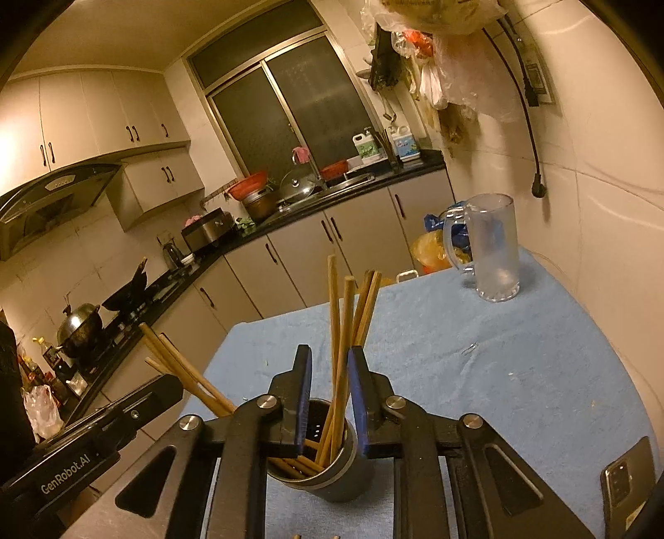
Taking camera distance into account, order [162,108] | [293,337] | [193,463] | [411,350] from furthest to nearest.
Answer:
[162,108], [293,337], [411,350], [193,463]

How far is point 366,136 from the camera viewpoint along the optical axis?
156.2 centimetres

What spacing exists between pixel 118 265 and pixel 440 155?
2.048 meters

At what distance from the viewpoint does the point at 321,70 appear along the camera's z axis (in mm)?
1403

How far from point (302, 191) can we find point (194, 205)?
993mm

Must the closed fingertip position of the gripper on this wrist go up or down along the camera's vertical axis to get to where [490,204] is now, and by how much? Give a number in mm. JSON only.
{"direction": "up", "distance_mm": 154}

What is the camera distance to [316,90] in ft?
4.908

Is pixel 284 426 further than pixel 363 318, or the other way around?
pixel 363 318

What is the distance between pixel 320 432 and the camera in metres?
0.207

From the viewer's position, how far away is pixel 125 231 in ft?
4.357

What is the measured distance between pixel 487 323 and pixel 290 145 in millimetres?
1888

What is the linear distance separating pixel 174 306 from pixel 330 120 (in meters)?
1.631

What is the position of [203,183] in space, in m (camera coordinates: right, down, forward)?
(-1.035, -0.867, 1.849)

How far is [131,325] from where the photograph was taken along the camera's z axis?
0.920 metres

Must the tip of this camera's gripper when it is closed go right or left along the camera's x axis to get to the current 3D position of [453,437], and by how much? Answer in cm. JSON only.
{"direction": "right", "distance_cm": 3.9}

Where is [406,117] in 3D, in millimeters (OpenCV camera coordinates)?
(516, -1092, 1333)

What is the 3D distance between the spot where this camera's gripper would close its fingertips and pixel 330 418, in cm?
7.7

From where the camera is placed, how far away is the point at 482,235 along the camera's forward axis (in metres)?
0.299

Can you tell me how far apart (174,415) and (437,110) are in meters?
1.584

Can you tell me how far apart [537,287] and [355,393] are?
1.283 feet

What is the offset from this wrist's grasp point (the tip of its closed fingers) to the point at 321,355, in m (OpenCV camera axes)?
(-0.010, 0.078, 0.281)

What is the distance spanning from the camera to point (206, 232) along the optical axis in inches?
57.21

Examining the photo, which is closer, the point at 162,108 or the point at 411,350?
the point at 411,350

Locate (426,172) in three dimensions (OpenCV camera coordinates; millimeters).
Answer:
(516, -587, 1154)

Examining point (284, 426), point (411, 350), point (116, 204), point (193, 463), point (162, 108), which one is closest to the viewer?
point (193, 463)

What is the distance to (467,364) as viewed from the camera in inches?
10.81

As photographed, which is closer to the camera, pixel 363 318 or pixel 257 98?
pixel 363 318
